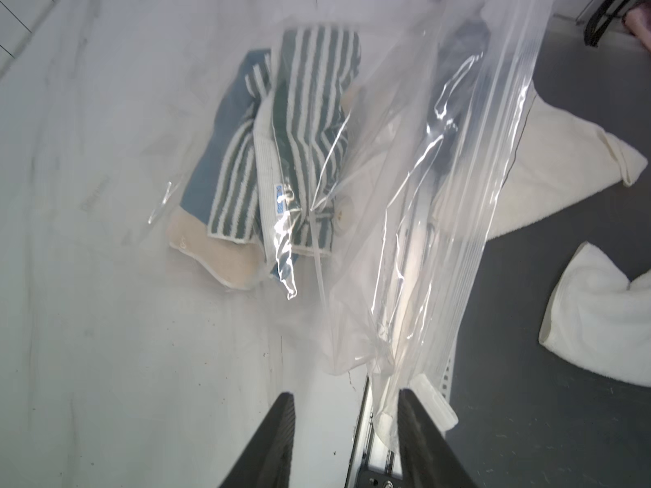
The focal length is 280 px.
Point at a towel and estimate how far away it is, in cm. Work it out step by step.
Pixel: (634, 330)
Edge pixels: (624, 381), (643, 274)
Size in pixels = sqrt((643 - 624)^2 + (381 - 274)^2) = 109 px
Actual size ≈ 14.3 cm
Depth = focal length * actual size / size in pixels = 280 * 14.3 / 109 = 36.7 cm
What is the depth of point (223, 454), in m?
0.326
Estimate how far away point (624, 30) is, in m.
0.536
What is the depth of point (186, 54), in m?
0.469
